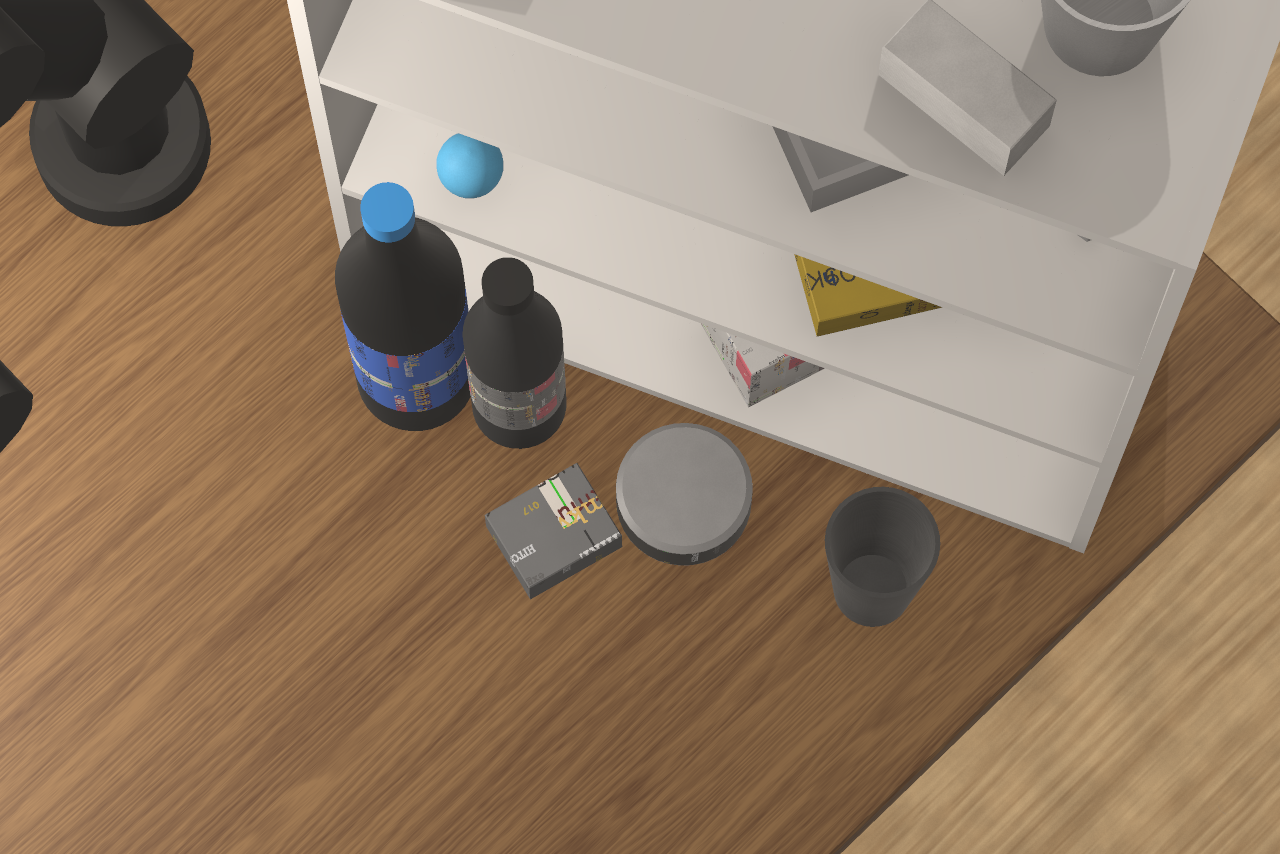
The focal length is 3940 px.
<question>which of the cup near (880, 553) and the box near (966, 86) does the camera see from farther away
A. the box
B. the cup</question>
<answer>B.</answer>
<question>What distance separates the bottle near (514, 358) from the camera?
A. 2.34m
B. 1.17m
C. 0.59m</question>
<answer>A.</answer>
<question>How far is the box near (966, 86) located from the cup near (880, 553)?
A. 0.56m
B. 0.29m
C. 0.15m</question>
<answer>A.</answer>
